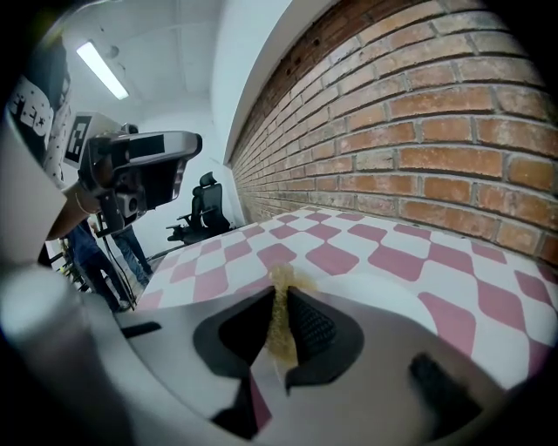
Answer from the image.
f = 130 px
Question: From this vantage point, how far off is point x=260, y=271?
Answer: 22.3 centimetres

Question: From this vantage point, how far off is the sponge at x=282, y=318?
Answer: 10.3 centimetres

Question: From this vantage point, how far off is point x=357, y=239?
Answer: 25.6 centimetres

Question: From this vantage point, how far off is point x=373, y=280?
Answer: 14.0 centimetres

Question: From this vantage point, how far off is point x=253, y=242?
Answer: 34.1 centimetres

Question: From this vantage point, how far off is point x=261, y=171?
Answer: 103.0 centimetres

